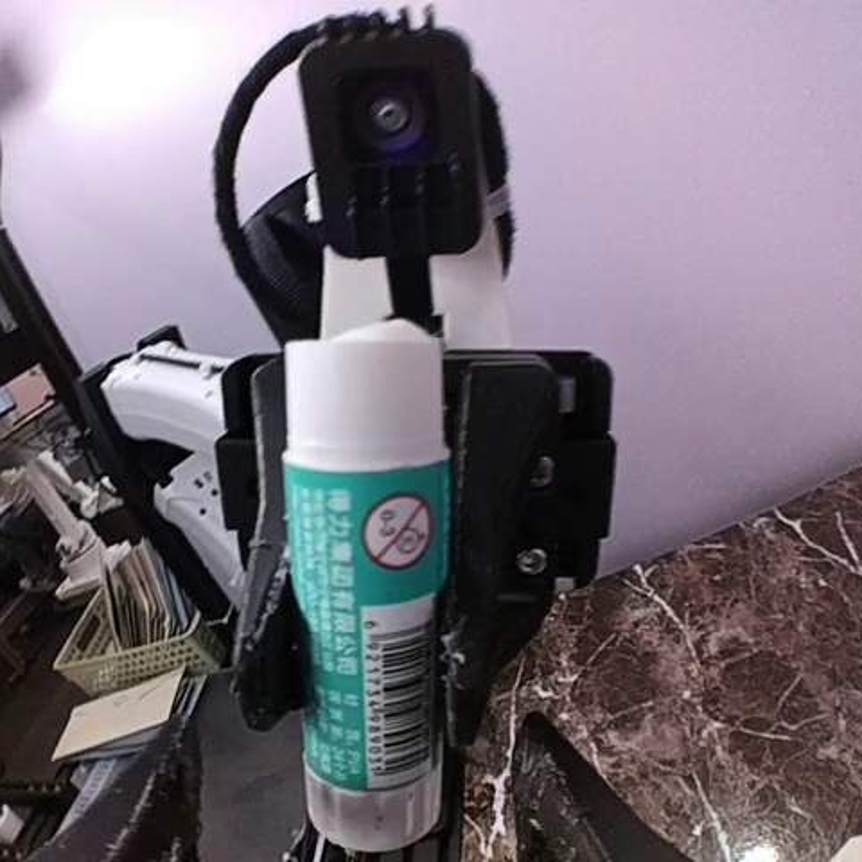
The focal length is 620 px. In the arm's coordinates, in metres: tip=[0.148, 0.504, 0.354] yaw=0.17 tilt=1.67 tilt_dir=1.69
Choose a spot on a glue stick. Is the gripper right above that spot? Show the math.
Glue stick: pixel (365, 458)
Spot straight below the gripper: (357, 744)
Gap right in the picture ≈ 0.023 m
Gap up in the picture ≈ 0.001 m
Picture right, in the arm's axes = (cos(yaw), sin(yaw)) = (cos(0.17), sin(0.17)) = (0.986, 0.169)
Picture up, in the arm's axes = (-sin(yaw), cos(yaw)) = (-0.169, 0.986)
Move = gap right × picture right + gap up × picture up = 0.023 × (0.986, 0.169) + 0.001 × (-0.169, 0.986) = (0.023, 0.005) m
Goal = tip + move = (0.148, 0.504) + (0.023, 0.005) = (0.171, 0.509) m
Length of the move = √(0.023² + 0.005²) = 0.024 m
Lined up (within 0.02 m)? 0.024 ≥ 0.02, so no
